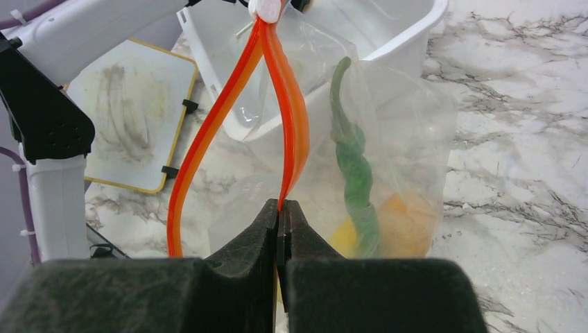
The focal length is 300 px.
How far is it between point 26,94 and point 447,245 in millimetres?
498

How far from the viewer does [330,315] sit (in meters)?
0.030

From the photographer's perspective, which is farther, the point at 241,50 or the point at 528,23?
the point at 241,50

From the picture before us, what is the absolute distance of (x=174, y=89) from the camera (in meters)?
0.617

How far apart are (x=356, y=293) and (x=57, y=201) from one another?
46.9cm

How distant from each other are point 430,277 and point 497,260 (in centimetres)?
40.8

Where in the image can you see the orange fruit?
(409, 223)

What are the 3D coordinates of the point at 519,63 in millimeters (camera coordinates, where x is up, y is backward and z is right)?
(151, -427, 321)

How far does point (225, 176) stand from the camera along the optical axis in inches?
21.70

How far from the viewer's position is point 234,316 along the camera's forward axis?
52mm

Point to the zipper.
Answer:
[298,132]

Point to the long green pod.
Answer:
[350, 159]

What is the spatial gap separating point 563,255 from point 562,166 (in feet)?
0.353

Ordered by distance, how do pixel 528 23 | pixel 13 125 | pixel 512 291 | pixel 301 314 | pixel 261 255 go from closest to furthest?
pixel 301 314 < pixel 261 255 < pixel 13 125 < pixel 512 291 < pixel 528 23

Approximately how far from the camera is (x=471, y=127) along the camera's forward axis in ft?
1.378

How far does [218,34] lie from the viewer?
2.251 ft

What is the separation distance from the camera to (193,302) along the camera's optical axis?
0.109 feet

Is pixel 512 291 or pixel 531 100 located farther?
pixel 531 100

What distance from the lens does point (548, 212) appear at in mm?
354

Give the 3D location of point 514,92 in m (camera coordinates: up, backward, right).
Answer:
(0.106, -0.415, 0.306)
